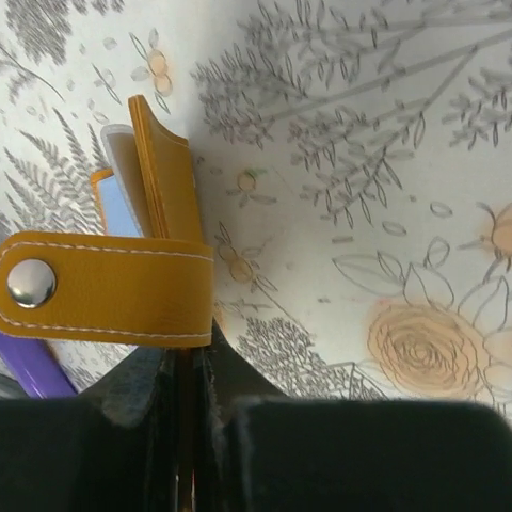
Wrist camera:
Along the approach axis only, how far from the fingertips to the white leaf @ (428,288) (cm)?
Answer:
It's 0.7 centimeters.
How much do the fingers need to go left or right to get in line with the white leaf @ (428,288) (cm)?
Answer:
Looks like 7.8 centimeters to the right.
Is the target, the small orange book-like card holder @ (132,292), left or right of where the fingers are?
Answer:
Left, judging by the image.
